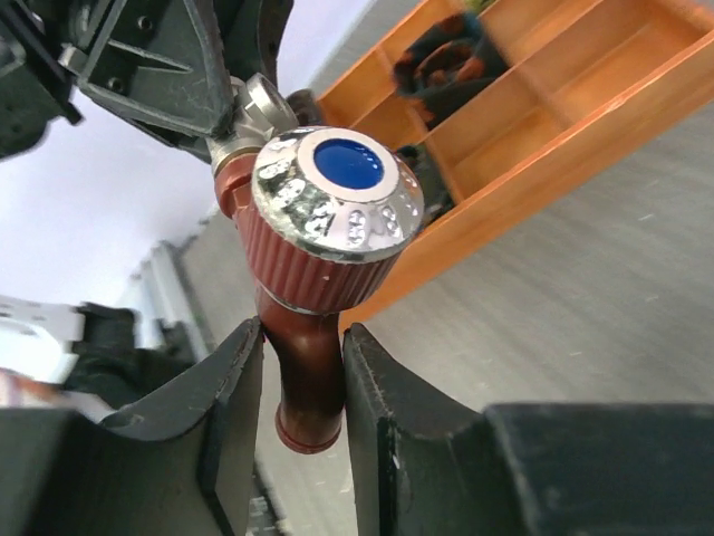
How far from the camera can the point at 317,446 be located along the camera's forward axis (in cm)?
13.6

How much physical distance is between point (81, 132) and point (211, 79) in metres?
0.578

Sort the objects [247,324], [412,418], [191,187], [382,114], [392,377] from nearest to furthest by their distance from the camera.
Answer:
[412,418]
[392,377]
[247,324]
[382,114]
[191,187]

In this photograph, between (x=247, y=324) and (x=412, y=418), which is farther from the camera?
(x=247, y=324)

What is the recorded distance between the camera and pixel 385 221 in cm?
10.3

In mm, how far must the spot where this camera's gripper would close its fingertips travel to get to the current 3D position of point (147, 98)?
122

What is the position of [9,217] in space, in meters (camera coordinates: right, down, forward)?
(-0.494, -0.073, 0.638)

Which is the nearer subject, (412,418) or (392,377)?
(412,418)

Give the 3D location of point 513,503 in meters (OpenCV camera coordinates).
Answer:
(0.010, 0.015, 0.032)

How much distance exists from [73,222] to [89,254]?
0.059 meters

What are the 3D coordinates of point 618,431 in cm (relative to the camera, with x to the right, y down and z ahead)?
(1.8, 1.1, 3.5)

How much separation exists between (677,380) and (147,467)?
29.6 cm

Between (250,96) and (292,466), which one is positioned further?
(292,466)

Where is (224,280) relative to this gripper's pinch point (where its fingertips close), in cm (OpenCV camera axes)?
(-15.0, -0.4, 44.9)

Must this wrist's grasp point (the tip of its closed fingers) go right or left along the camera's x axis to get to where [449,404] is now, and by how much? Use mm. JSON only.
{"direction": "right", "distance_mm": 33}

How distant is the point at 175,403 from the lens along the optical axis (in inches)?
3.13

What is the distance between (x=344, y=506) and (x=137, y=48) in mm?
328

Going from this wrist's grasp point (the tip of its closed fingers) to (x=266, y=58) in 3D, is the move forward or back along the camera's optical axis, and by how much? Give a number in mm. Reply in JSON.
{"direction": "forward", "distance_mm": 77}

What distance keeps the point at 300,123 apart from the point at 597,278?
1.073 ft

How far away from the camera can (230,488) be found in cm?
8.1

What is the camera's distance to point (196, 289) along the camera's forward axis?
63.6cm

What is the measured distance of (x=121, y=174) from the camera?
2.261 ft

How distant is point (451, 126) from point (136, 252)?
57.8cm

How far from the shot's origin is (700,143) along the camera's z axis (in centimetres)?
31.5

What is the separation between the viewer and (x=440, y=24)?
41.4cm

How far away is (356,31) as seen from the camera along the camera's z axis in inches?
25.48

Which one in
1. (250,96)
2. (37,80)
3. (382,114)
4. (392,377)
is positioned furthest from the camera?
(382,114)
